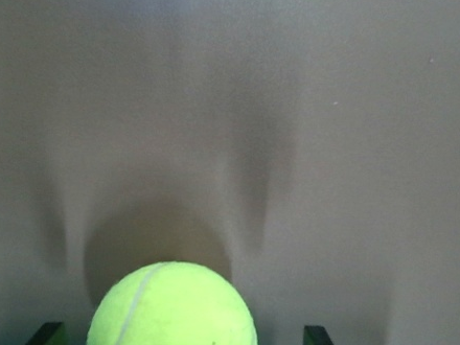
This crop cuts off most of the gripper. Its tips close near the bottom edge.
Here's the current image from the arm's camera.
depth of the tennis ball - 14.3 cm
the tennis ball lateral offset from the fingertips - 0.5 cm left
